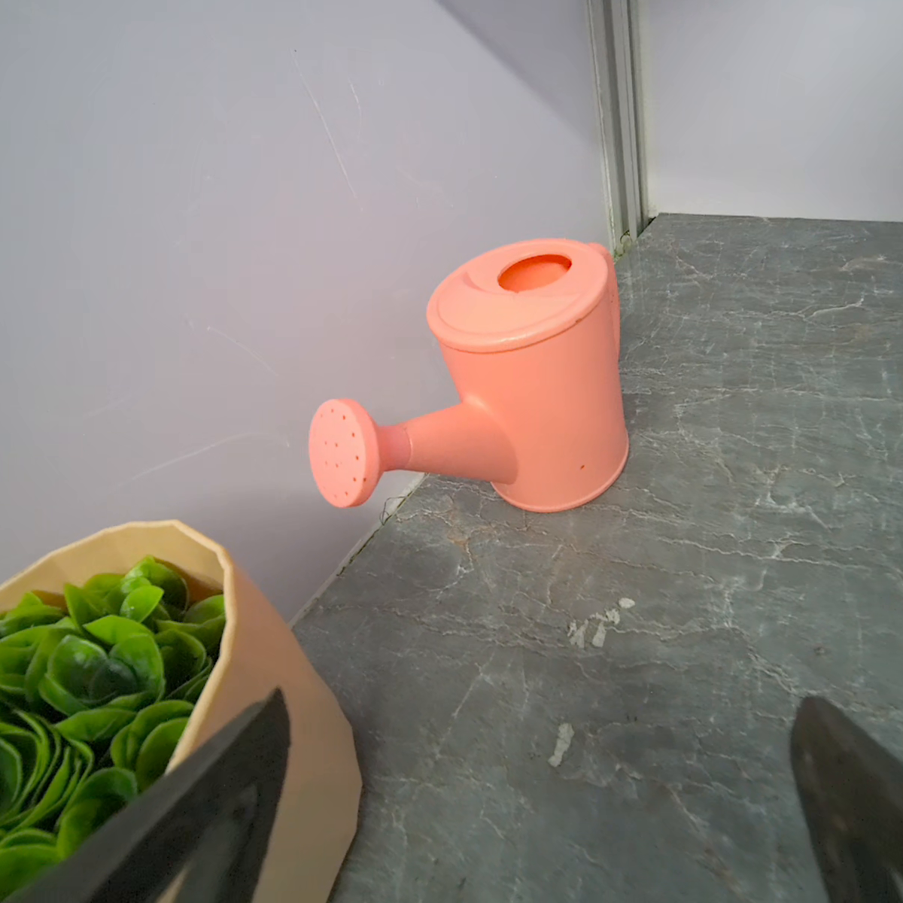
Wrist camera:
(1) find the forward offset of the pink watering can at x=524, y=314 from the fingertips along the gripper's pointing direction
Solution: I'd say 175 millimetres.
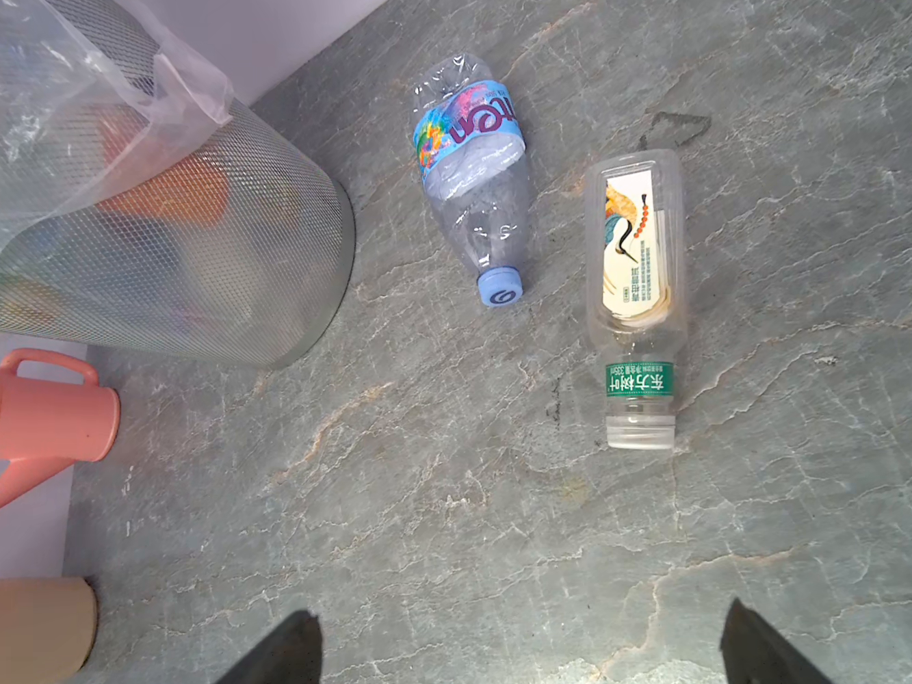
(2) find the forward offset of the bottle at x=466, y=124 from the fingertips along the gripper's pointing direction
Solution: I'd say 333 millimetres.
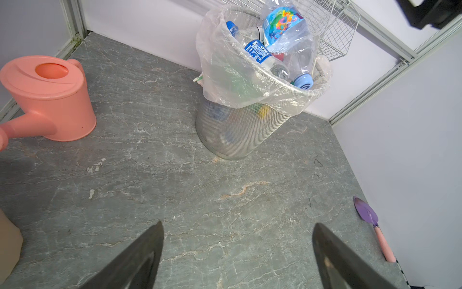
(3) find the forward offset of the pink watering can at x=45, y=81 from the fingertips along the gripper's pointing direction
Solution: I'd say 212 millimetres.
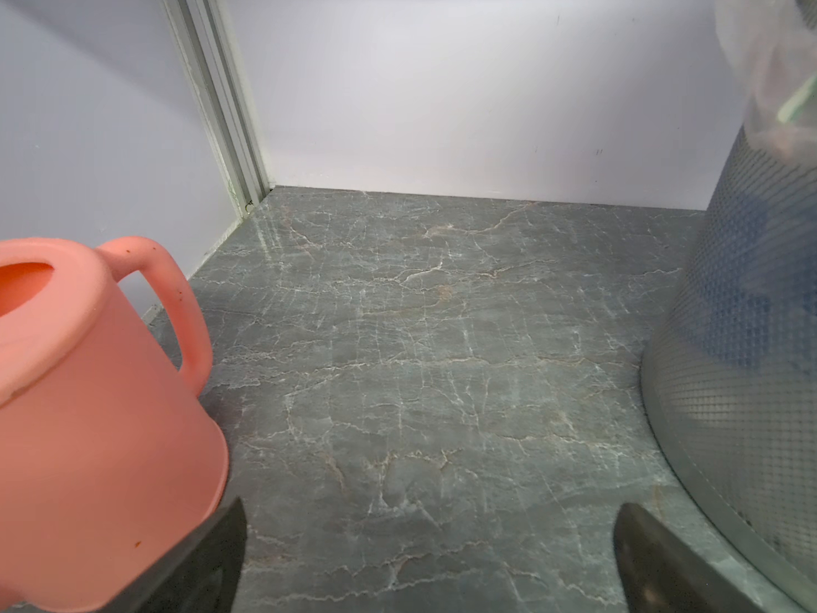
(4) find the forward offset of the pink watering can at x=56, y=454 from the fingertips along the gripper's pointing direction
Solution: I'd say 24 millimetres.
